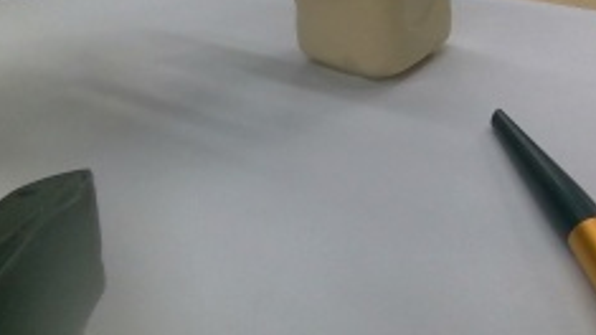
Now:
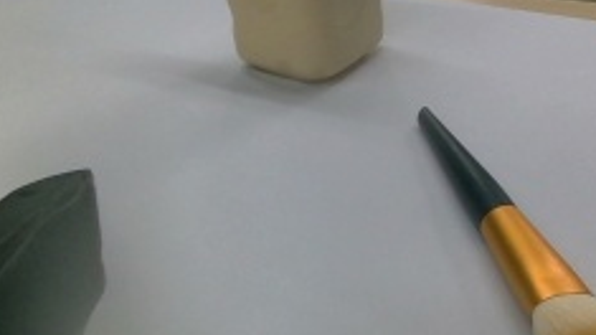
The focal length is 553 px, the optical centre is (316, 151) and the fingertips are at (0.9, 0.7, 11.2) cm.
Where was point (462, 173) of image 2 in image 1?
[545, 182]
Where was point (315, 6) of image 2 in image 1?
[386, 0]
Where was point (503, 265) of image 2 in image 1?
out of view
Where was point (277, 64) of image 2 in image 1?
[342, 60]
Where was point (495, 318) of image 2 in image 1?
out of view
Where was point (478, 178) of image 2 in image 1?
[563, 187]
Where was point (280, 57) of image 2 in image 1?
[345, 52]
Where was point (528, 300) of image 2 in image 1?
out of view
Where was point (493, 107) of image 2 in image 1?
[570, 112]
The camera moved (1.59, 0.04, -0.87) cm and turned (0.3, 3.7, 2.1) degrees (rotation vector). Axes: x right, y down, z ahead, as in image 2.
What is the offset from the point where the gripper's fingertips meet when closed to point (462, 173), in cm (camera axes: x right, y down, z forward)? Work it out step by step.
Match in image 1: (545, 182)
Lens distortion: small
Without the rotation = (545, 182) rotated by (-0.3, -3.7, -2.1) degrees = (505, 177)
Shift in x = 505 - 462 = 43 px
Pixels from centre = 505 - 316 = 189 px
Depth = (focal length × move right - pixels from centre × move ahead) / shift = (553 × 1.59 - 189 × (-0.87)) / 43 = (879.27 - (-164.43)) / 43 = 1043.7 / 43 = 24.3 cm
Right of the camera = (x - centre x) × depth / focal length = (462 - 316) × 24.3 / 553 = 6.4 cm
Down from the camera = (y - centre y) × depth / focal length = (173 - 151) × 24.3 / 553 = 1.0 cm
Offset = (right, down, depth) - fingertips = (6.4, 1.0, 24.3) - (0.9, 0.7, 11.2) = (5.5, 0.3, 13.1) cm
Between the fingers? no
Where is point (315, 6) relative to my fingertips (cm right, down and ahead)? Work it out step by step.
Match in image 1: (386, 0)
Lens distortion: small
Without the rotation = (386, 0) rotated by (-0.3, -3.7, -2.1) degrees = (344, 2)
Shift in x = 344 - 315 = 29 px
Pixels from centre = 344 - 316 = 28 px
Depth = (focal length × move right - pixels from centre × move ahead) / shift = (553 × 1.59 - 28 × (-0.87)) / 29 = (879.27 - (-24.36)) / 29 = 903.63 / 29 = 31.2 cm
Right of the camera = (x - centre x) × depth / focal length = (315 - 316) × 31.2 / 553 = -0.1 cm
Down from the camera = (y - centre y) × depth / focal length = (6 - 151) × 31.2 / 553 = -8.2 cm
Offset = (right, down, depth) - fingertips = (-0.1, -8.2, 31.2) - (0.9, 0.7, 11.2) = (-1.0, -8.9, 20.0) cm
Between the fingers? no
